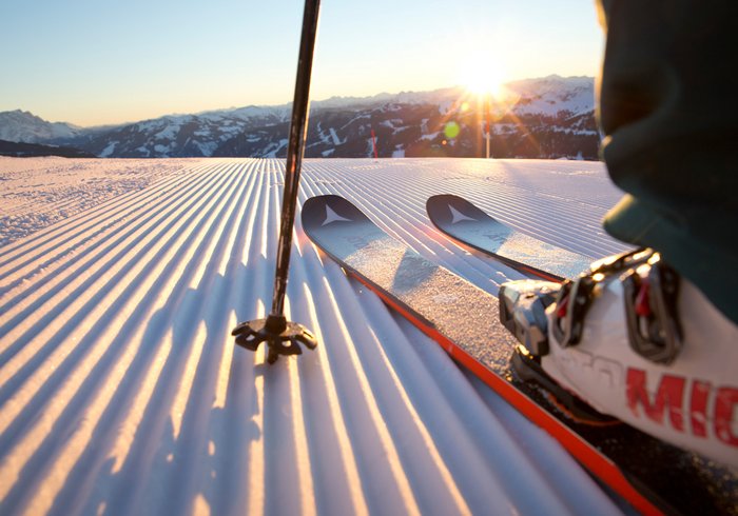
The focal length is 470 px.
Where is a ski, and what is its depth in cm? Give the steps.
Pixel: (502, 239)
Edges: (426, 205), (578, 275)
Apparent size = sqrt((578 - 426)**2 + (275 - 205)**2) = 167 px
Real size ~ 27.7 cm
Distance from the camera = focal length * real size / apparent size = 470 * 27.7 / 167 = 78.0 cm
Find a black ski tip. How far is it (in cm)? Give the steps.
Pixel: (329, 212)
Edges: (300, 215), (363, 212)
Apparent size = sqrt((363 - 300)**2 + (215 - 212)**2) = 63 px
Real size ~ 11.5 cm
Distance from the camera = focal length * real size / apparent size = 470 * 11.5 / 63 = 85.8 cm
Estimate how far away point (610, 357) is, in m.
0.297
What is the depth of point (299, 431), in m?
0.370
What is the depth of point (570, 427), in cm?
34.9
